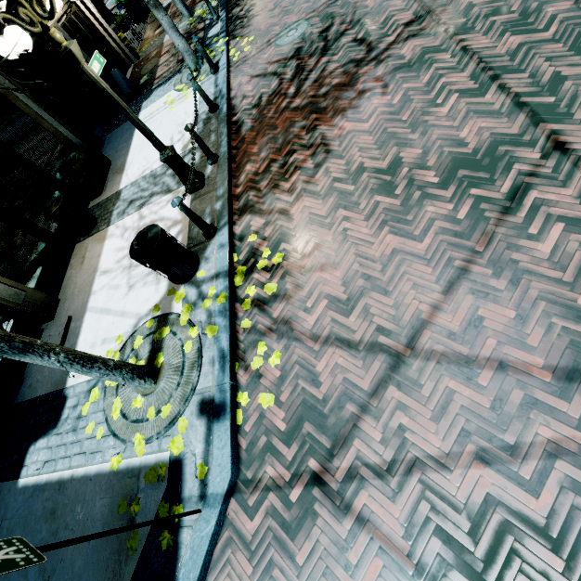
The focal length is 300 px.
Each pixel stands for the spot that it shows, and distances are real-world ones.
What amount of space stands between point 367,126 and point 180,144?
472 centimetres

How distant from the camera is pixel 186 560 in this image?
3000 mm

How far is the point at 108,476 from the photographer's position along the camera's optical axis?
3.88 meters

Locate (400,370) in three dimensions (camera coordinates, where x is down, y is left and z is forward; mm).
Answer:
(815, -1117, 3027)

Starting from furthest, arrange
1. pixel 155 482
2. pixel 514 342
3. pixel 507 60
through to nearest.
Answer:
pixel 507 60 > pixel 155 482 > pixel 514 342

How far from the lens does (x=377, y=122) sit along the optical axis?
4733 mm

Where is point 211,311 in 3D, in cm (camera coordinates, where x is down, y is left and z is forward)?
(30, 116, 435)

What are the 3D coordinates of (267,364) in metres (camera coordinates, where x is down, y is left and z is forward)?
(0.92, 0.29, 3.72)

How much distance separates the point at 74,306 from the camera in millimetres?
6108

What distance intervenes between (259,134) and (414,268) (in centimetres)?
452

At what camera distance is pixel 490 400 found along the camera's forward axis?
261 centimetres

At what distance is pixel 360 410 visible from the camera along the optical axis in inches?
119

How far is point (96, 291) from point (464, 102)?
713cm

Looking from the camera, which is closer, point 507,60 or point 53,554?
point 53,554

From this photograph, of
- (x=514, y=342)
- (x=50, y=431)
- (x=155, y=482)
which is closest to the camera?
(x=514, y=342)

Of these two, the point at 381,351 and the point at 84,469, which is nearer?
the point at 381,351

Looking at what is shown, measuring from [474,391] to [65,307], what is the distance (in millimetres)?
7362

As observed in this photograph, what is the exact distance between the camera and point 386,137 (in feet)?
14.8

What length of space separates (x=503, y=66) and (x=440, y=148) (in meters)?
1.54

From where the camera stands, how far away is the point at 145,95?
33.2 ft

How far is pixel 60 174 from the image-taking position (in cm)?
771

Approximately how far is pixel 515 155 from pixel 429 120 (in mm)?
1348
